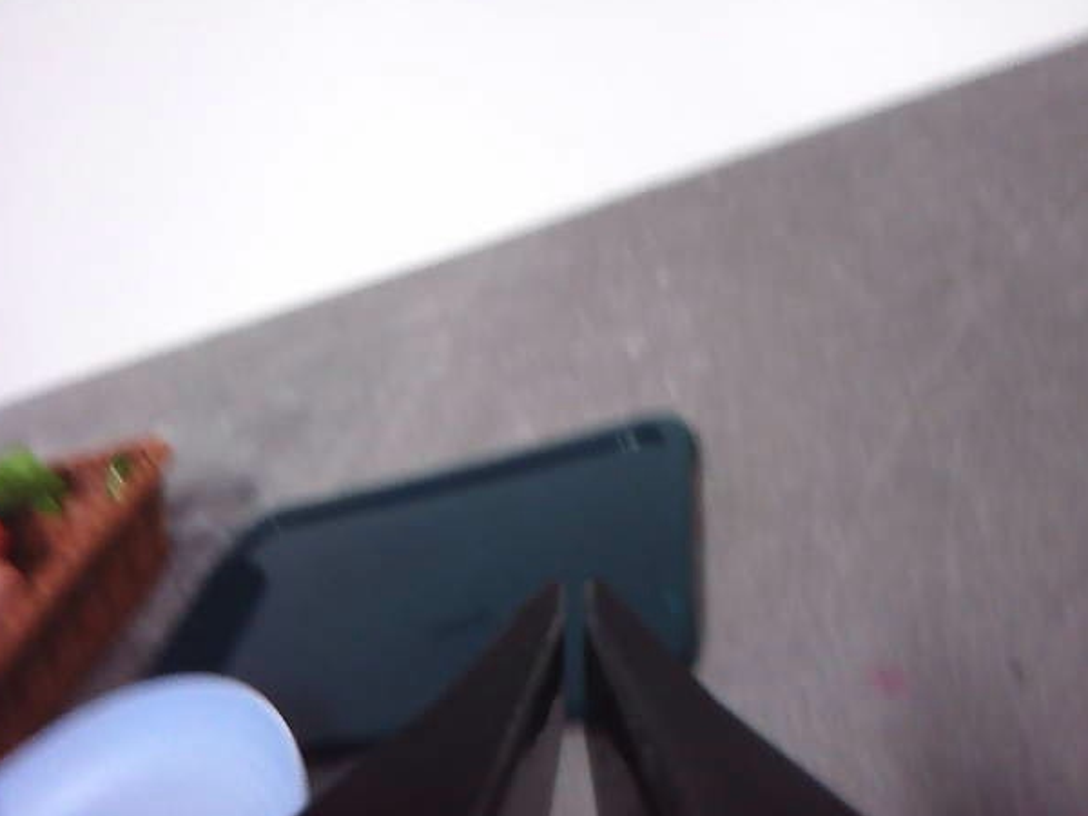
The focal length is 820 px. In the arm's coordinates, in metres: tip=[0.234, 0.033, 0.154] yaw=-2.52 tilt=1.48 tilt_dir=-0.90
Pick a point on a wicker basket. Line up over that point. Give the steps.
Wicker basket: at (89, 559)
Where the gripper would land: below the image
Gap right in the image ≈ -0.285 m
Gap up in the image ≈ 0.230 m
Image right, in the arm's axes = (cos(yaw), sin(yaw)) = (cos(-2.52), sin(-2.52)) = (-0.813, -0.582)
Image up, in the arm's axes = (-sin(yaw), cos(yaw)) = (0.582, -0.813)
Move = gap right × image right + gap up × image up = -0.285 × (-0.813, -0.582) + 0.230 × (0.582, -0.813) = (0.366, -0.021) m
New position = tip + move = (0.234, 0.033) + (0.366, -0.021) = (0.600, 0.012) m
Length of the move = √(0.366² + (-0.021)²) = 0.367 m
Already lined up (within 0.02 m)? 0.367 ≥ 0.02, so no
